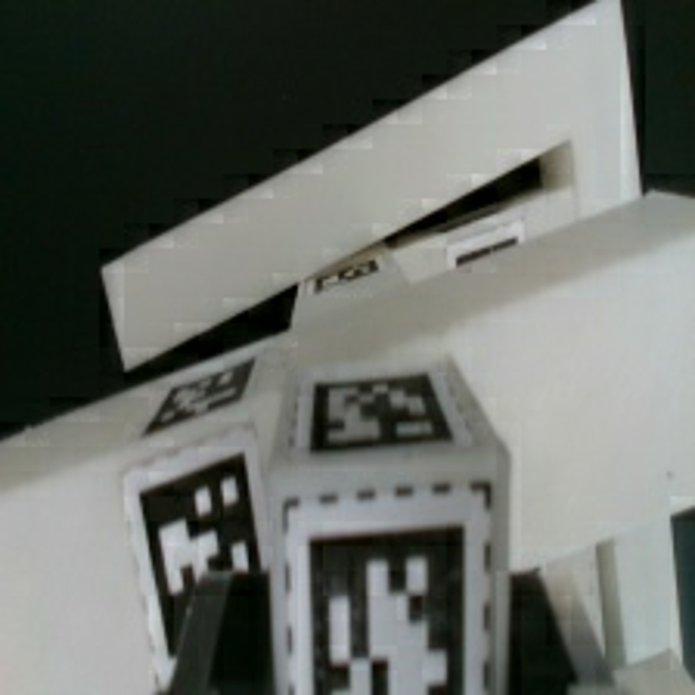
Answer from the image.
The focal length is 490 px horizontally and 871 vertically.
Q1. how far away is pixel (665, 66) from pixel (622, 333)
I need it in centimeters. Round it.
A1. 12

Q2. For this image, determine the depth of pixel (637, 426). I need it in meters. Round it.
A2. 0.10

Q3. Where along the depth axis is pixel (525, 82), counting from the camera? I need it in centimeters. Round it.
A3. 15

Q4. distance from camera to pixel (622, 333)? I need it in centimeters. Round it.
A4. 10

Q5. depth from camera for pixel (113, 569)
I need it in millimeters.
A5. 94

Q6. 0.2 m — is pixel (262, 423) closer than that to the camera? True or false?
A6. True.

